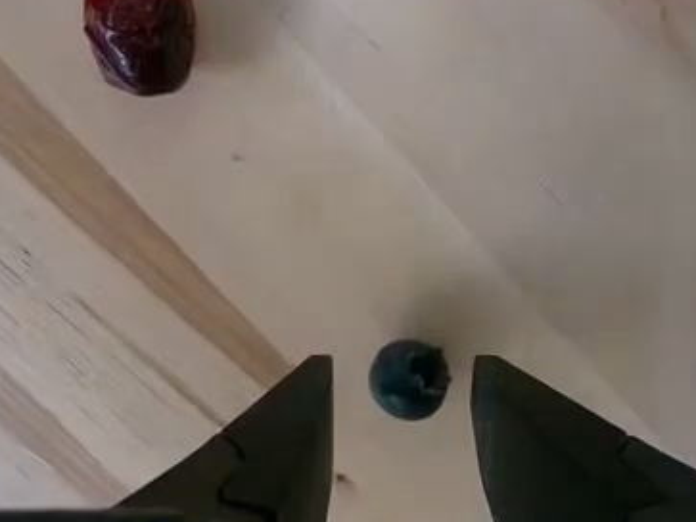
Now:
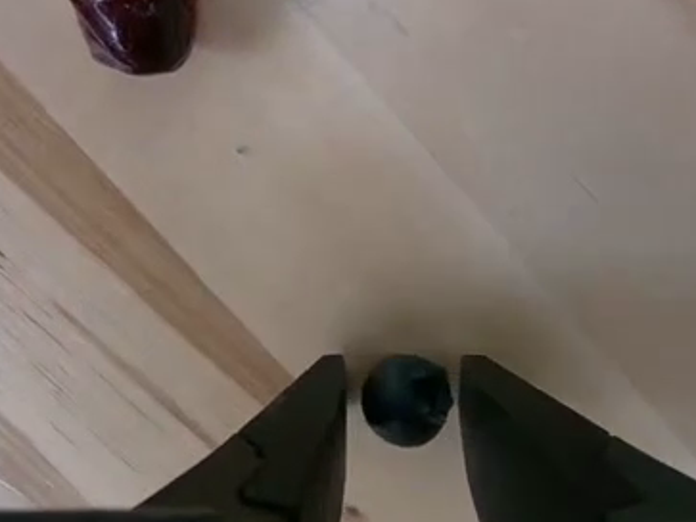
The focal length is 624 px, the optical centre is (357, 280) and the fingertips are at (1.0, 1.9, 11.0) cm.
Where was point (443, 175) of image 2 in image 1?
[419, 179]
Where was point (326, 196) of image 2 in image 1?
[314, 199]
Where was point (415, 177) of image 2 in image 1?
[393, 181]
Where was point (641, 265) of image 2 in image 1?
[600, 257]
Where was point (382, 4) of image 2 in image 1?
[360, 26]
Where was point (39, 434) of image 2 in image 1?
[67, 415]
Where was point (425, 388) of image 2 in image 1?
[422, 366]
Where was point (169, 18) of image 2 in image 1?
[171, 47]
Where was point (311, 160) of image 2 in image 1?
[299, 166]
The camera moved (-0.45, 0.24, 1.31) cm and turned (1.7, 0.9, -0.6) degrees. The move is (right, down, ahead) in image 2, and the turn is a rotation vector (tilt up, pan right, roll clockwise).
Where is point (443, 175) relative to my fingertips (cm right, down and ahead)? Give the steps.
Match in image 1: (419, 179)
Lens distortion: small
Without the rotation = (419, 179) rotated by (-1.7, -0.9, 0.6) degrees = (410, 199)
Parallax in x = 410 - 443 = -33 px
Pixels from centre = 410 - 357 = 53 px
Depth = (focal length * move right - pixels from centre * move ahead) / parallax = (624 * (-0.45) - 53 * 1.31) / (-33) = (-280.8 - 69.43) / (-33) = -350.23 / (-33) = 10.6 cm
Right of the camera = (x - centre x) * depth / focal length = (443 - 357) * 10.6 / 624 = 1.5 cm
Down from the camera = (y - centre y) * depth / focal length = (175 - 280) * 10.6 / 624 = -1.8 cm
Offset = (right, down, depth) - fingertips = (1.5, -1.8, 10.6) - (1.0, 1.9, 11.0) = (0.5, -3.7, -0.4) cm
Between the fingers? no
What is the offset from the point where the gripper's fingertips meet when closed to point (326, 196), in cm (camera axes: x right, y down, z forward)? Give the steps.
Match in image 1: (314, 199)
Lens distortion: small
Without the rotation = (314, 199) rotated by (-1.7, -0.9, 0.6) degrees = (305, 217)
Parallax in x = 305 - 326 = -21 px
Pixels from centre = 305 - 357 = -52 px
Depth = (focal length * move right - pixels from centre * move ahead) / parallax = (624 * (-0.45) - (-52) * 1.31) / (-21) = (-280.8 - (-68.12)) / (-21) = -212.68 / (-21) = 10.1 cm
Right of the camera = (x - centre x) * depth / focal length = (326 - 357) * 10.1 / 624 = -0.5 cm
Down from the camera = (y - centre y) * depth / focal length = (196 - 280) * 10.1 / 624 = -1.4 cm
Offset = (right, down, depth) - fingertips = (-0.5, -1.4, 10.1) - (1.0, 1.9, 11.0) = (-1.5, -3.3, -0.9) cm
Between the fingers? no
